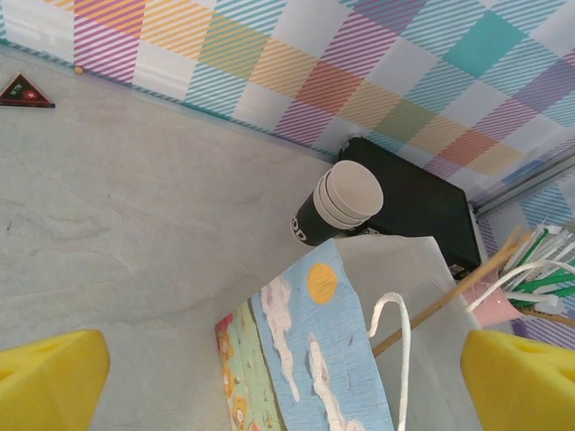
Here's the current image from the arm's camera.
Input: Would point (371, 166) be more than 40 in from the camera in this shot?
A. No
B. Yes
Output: A
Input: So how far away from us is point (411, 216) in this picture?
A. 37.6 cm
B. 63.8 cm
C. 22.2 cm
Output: B
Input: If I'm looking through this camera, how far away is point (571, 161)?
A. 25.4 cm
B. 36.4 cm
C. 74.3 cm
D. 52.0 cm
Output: C
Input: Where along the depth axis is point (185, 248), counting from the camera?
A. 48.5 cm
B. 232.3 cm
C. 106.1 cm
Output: A
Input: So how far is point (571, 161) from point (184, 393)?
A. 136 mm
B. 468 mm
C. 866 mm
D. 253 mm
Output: C
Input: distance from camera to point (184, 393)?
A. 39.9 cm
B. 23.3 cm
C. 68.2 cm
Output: A
